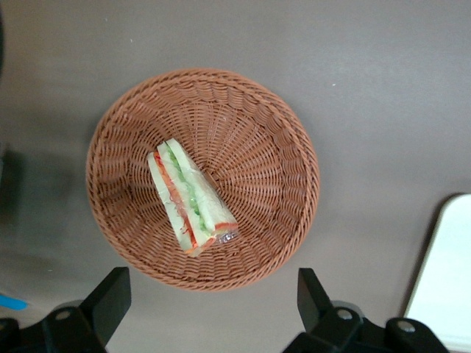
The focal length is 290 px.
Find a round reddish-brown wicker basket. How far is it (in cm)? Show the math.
Pixel: (271, 148)
Opposite edges: (86, 180), (319, 180)
Size in pixels = 319 - 86 = 233 px
True size ≈ 29.3 cm
Depth = focal length × true size / size in pixels = 290 × 29.3 / 233 = 36.5 cm
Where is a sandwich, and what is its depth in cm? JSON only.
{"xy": [190, 197], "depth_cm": 32.2}
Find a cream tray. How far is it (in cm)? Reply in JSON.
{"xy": [450, 272], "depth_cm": 43.9}
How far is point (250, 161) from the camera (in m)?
0.386
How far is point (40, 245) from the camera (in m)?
0.449
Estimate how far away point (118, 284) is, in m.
0.133
